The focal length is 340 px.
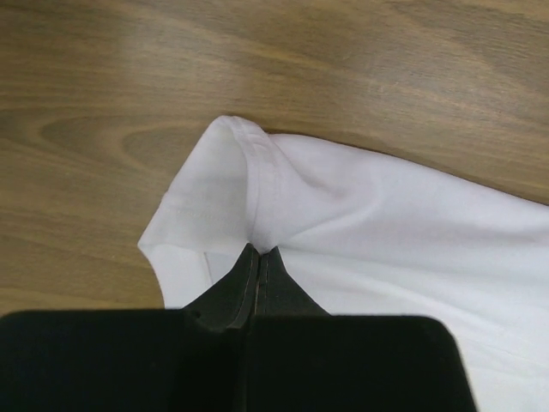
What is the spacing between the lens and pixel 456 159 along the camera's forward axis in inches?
6.18

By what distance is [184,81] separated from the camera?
0.466 ft

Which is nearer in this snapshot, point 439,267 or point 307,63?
point 307,63

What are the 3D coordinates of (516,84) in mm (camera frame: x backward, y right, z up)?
(-145, 105, 55)

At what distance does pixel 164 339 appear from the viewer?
3.3cm

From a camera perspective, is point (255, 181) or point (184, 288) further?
point (184, 288)

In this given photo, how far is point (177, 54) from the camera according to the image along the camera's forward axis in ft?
0.453

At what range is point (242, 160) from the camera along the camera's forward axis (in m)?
0.151

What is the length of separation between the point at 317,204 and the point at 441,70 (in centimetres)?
7.8

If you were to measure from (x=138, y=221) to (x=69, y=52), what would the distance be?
0.257 ft

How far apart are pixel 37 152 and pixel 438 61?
18.2 cm

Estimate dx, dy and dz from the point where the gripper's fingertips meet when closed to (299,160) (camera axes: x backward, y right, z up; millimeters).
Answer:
(-2, 17, 41)

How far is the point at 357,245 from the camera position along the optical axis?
164 mm

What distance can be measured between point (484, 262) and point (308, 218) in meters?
0.094

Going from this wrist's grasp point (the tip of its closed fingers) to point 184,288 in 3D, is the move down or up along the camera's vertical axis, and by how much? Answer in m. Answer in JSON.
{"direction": "down", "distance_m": 0.023}

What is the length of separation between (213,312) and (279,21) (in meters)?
0.116

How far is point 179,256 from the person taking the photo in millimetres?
170

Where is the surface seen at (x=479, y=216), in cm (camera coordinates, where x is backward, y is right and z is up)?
(-16.2, 9.9, -0.3)

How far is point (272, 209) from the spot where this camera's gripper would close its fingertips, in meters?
0.020

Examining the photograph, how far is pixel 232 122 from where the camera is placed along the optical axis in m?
0.147

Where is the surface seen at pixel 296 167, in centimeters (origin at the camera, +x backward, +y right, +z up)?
(-15.2, 0.9, 1.9)

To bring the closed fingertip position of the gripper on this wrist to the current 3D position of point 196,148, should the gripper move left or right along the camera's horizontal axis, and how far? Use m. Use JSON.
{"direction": "left", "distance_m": 0.030}

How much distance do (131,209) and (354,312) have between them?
12.9 centimetres

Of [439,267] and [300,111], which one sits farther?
[439,267]

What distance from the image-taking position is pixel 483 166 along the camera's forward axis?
158mm
